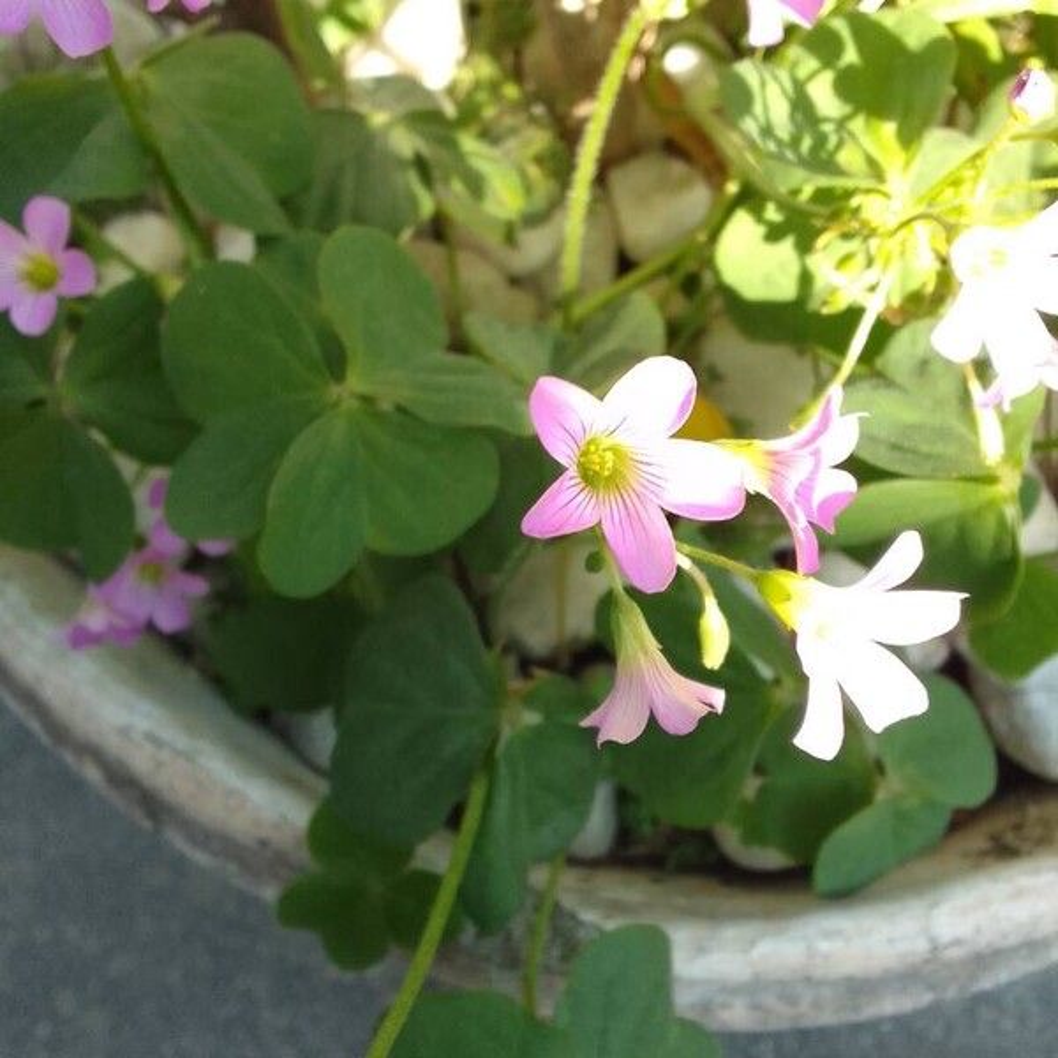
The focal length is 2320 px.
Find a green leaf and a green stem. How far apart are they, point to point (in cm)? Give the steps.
Green leaf: pixel (413, 715), depth: about 26.7 cm
Green stem: pixel (595, 149), depth: about 25.4 cm
Offset across the image: about 6.6 cm
Depth offset = 26.7 - 25.4 = 1.3 cm
Straight-line distance = sqrt(offset across the image^2 + depth offset^2) = sqrt(6.6^2 + 1.3^2) = 6.7 cm
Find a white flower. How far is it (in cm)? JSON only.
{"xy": [859, 640], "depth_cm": 21.2}
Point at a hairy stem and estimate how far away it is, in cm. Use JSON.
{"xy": [157, 159], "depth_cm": 25.8}
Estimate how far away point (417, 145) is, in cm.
28.8
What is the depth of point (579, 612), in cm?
30.6
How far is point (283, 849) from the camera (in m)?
0.279
